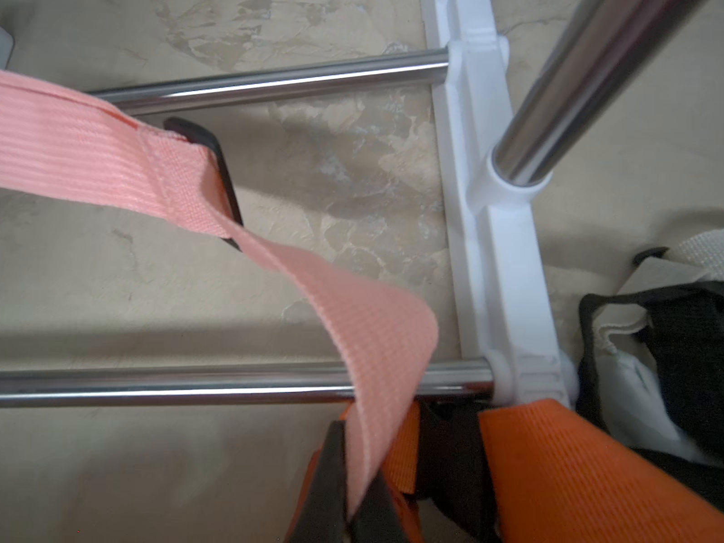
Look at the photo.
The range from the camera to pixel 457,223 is 6.4 inches.
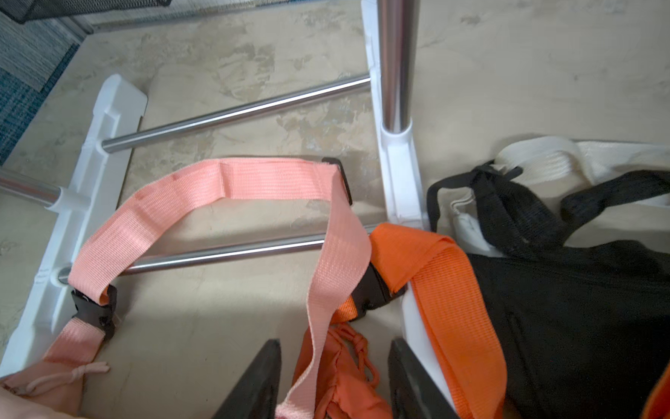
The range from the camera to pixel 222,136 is 13.5 inches.
